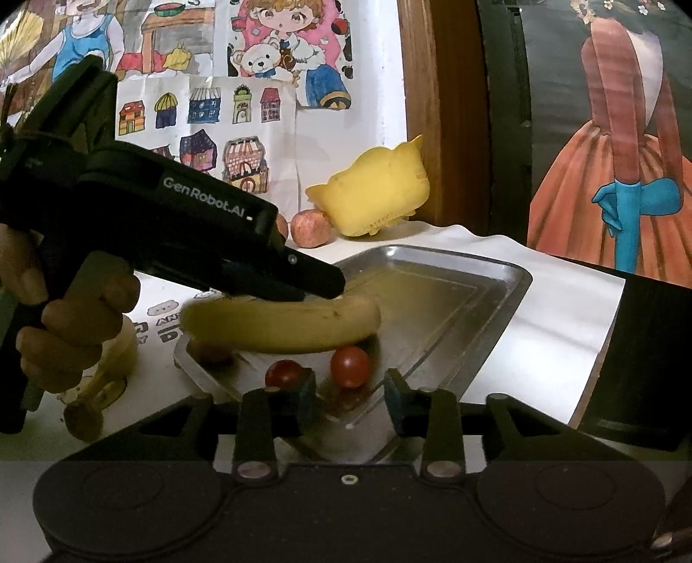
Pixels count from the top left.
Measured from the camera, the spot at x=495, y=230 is seventy-six centimetres away.
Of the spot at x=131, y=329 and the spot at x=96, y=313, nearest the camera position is the spot at x=96, y=313.
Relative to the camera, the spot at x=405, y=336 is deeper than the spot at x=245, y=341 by seven centimetres.
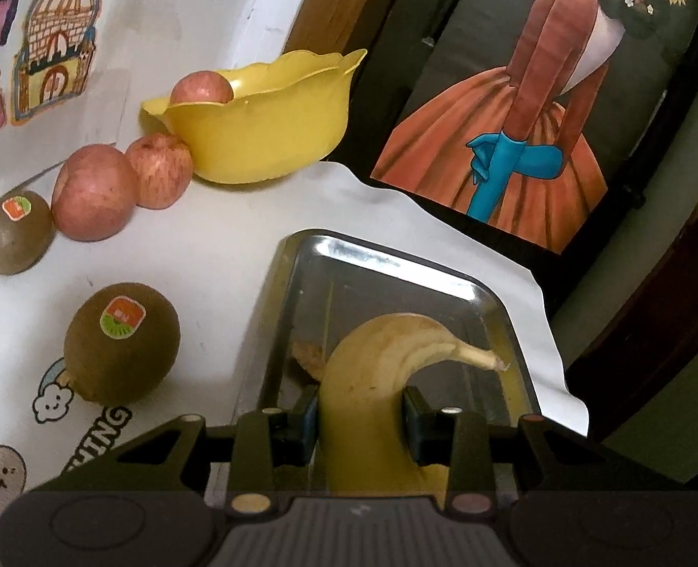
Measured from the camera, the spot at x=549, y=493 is five centimetres away.
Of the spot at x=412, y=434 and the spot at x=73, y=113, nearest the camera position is the spot at x=412, y=434.
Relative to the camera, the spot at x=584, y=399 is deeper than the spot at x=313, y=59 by forty-four centimetres.
